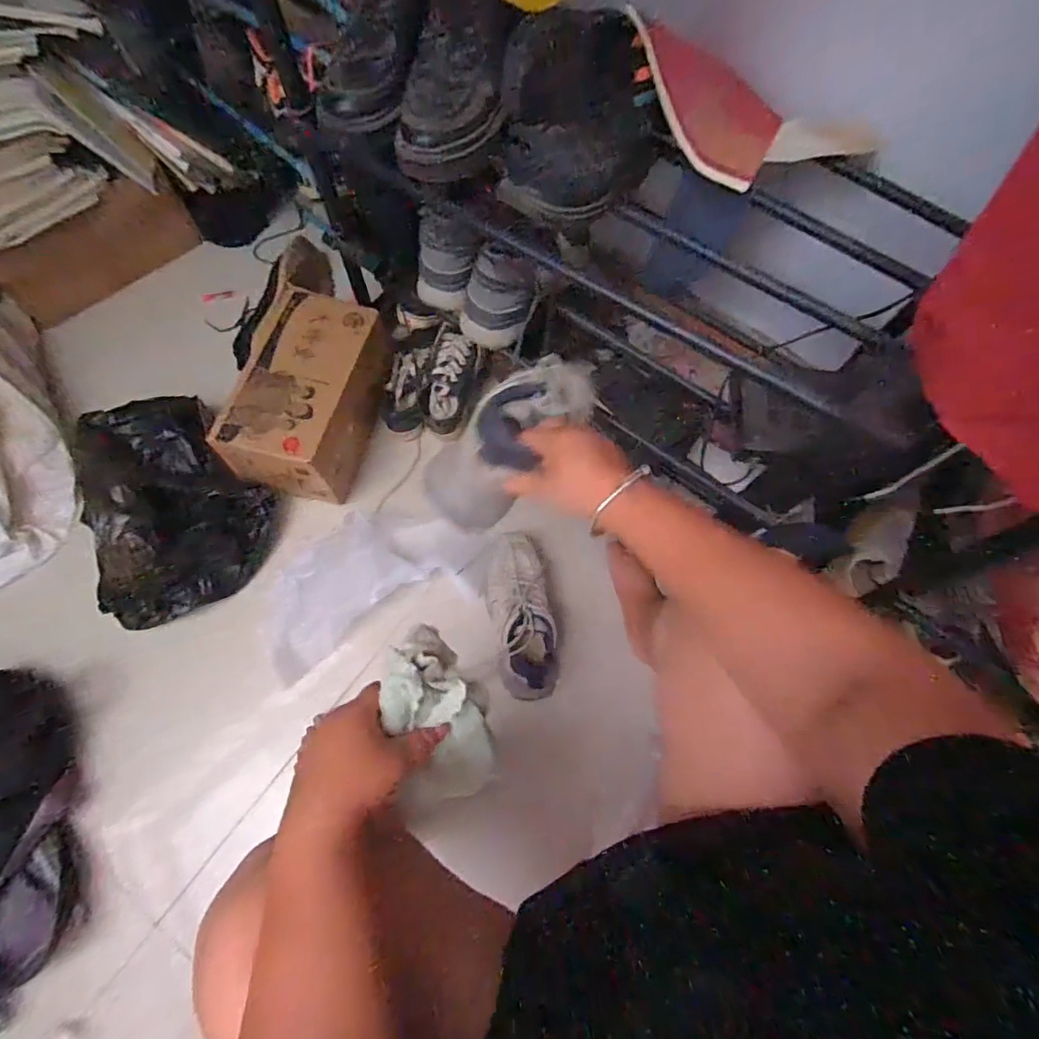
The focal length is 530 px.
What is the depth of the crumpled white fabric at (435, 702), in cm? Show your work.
Edges: (409, 630), (474, 794)
Real span: about 14.7 cm
Span in pixels = sqrt((474 - 409)^2 + (794 - 630)^2) = 176 px
Distance from the camera = focal length * real span / span in pixels = 530 * 14.7 / 176 = 44.3 cm
